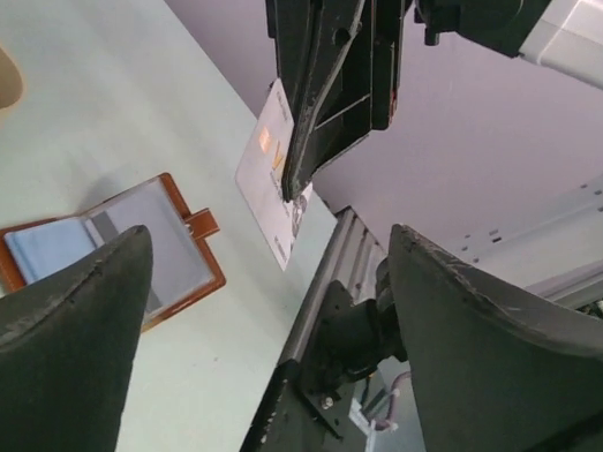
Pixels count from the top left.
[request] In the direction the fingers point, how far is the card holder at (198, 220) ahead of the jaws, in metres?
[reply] roughly 0.145 m
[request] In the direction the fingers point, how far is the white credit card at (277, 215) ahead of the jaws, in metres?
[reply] roughly 0.052 m
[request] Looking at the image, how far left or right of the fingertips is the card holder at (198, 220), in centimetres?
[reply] left: 5.9 cm
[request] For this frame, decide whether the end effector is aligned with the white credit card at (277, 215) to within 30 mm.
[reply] no
